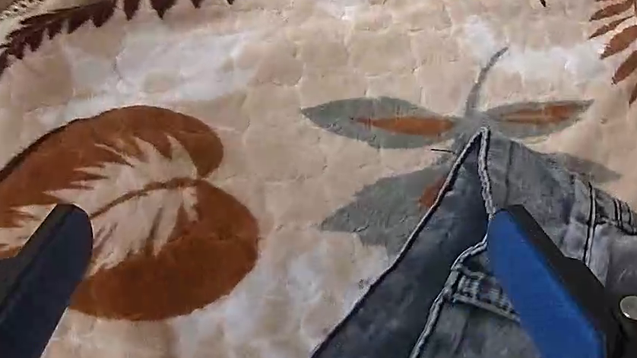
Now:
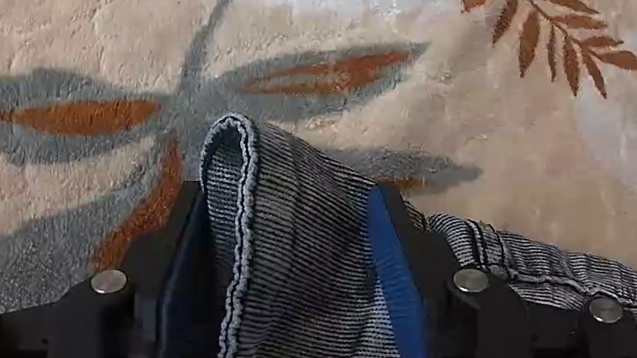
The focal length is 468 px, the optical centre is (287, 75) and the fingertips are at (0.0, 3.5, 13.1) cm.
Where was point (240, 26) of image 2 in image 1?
[495, 84]
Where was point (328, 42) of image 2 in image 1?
[541, 97]
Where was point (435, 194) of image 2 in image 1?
[596, 183]
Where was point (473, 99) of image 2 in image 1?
[618, 134]
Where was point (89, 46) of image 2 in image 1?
[413, 88]
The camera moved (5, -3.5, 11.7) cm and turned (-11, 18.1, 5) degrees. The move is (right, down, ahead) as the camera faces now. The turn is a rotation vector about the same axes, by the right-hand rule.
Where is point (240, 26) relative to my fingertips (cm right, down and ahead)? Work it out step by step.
Same point in image 1: (495, 84)
Lens distortion: too large to triangulate
Estimated depth ≈ 15.2 cm
Right of the camera = (x − centre x) × depth ÷ focal length = (240 − 287) × 15.2 ÷ 468 = -1.5 cm
Down from the camera = (y − centre y) × depth ÷ focal length = (26 − 75) × 15.2 ÷ 468 = -1.6 cm
From the fingertips = (right, down, depth) − fingertips = (-1.5, -1.6, 15.2) − (0.0, 3.5, 13.1) = (-1.5, -5.1, 2.1) cm
Between the fingers? no
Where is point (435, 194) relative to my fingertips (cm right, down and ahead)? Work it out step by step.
Same point in image 1: (596, 183)
Lens distortion: too large to triangulate
Estimated depth ≈ 14.0 cm
Right of the camera ≈ 4.7 cm
Down from the camera ≈ 3.8 cm
From the fingertips = (right, down, depth) − fingertips = (4.7, 3.8, 14.0) − (0.0, 3.5, 13.1) = (4.7, 0.3, 0.9) cm
Between the fingers? maybe
